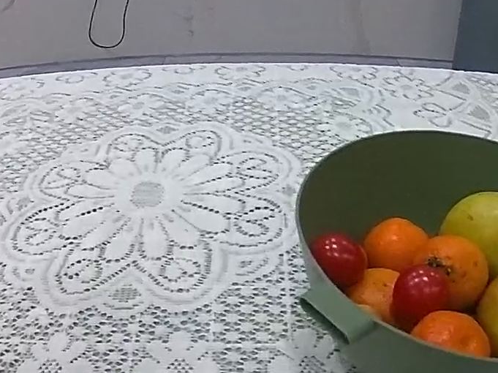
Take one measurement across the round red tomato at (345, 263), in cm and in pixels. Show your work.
Physical size ~ 3.3 cm
Edges: (323, 235), (359, 280)
Size in the image = sqrt((359 - 323)**2 + (280 - 235)**2) = 58 px
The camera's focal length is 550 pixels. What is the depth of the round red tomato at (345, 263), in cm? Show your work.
Distance from the camera = focal length * physical size / size in the image = 550 * 3.3 / 58 = 31.3 cm
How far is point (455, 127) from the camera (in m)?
0.545
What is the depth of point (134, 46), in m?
1.741
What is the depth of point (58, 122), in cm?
54.3
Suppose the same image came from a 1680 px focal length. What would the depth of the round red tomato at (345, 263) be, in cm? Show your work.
Distance from the camera = focal length * physical size / size in the image = 1680 * 3.3 / 58 = 95.6 cm
